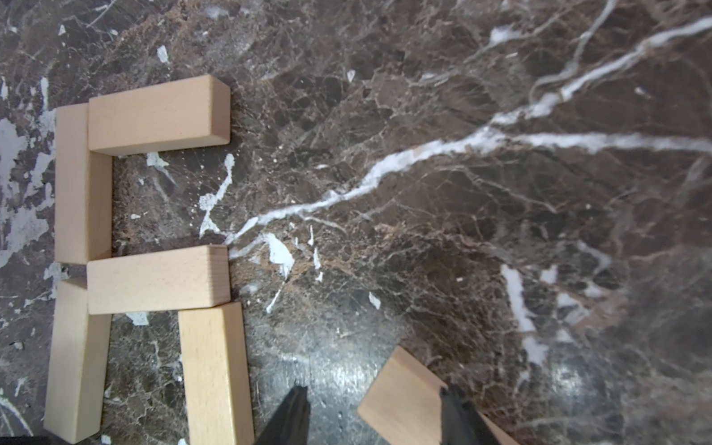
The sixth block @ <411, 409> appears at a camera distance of 11.9 cm.
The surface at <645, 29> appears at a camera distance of 10.7 cm.
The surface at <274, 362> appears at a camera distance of 15.9 cm.
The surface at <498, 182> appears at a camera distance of 12.3 cm.
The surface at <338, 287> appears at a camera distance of 14.7 cm.
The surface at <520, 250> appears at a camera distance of 12.0 cm.
